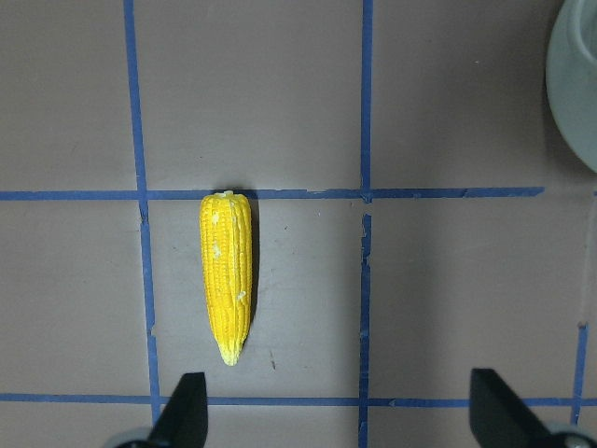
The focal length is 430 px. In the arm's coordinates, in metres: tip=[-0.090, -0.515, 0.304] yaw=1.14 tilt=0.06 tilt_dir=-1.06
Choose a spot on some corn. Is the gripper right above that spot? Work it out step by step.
Corn: at (225, 215)
Going straight down, the gripper lands at: (322, 235)
Gap right in the picture ≈ -0.095 m
Gap up in the picture ≈ 0.029 m
Picture right, in the arm's axes = (cos(yaw), sin(yaw)) = (cos(1.14), sin(1.14)) = (0.418, 0.909)
Picture up, in the arm's axes = (-sin(yaw), cos(yaw)) = (-0.909, 0.418)
Move = gap right × picture right + gap up × picture up = -0.095 × (0.418, 0.909) + 0.029 × (-0.909, 0.418) = (-0.066, -0.074) m
Goal = tip + move = (-0.090, -0.515) + (-0.066, -0.074) = (-0.156, -0.589) m
Distance to move = √((-0.066)² + (-0.074)²) = 0.099 m
Lined up (within 0.02 m)? 0.099 ≥ 0.02, so no
